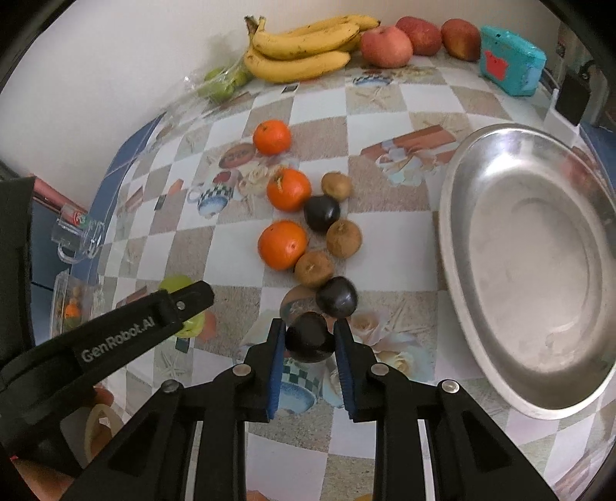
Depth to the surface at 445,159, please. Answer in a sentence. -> The picture puts the surface at 445,159 at a depth of 16.3 cm.
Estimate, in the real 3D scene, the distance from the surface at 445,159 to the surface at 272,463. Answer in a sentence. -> A string stretched from the surface at 445,159 to the surface at 272,463 would measure 28.7 cm.
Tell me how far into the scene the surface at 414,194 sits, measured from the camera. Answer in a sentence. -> Seen from the camera, the surface at 414,194 lies at a depth of 16.5 cm.
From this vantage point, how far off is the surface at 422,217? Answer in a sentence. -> From the lens, the surface at 422,217 is about 15.8 cm away.
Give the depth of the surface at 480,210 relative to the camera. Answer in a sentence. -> The distance from the camera to the surface at 480,210 is 14.1 cm.
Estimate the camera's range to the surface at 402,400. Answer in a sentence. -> The picture puts the surface at 402,400 at a depth of 6.0 cm.
